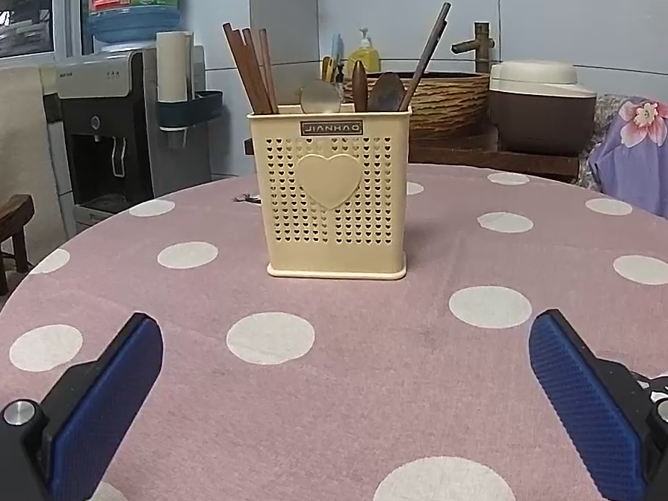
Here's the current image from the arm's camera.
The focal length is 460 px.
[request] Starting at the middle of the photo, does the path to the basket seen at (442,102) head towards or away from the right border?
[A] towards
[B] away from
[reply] A
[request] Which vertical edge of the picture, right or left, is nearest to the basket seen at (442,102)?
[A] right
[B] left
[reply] A
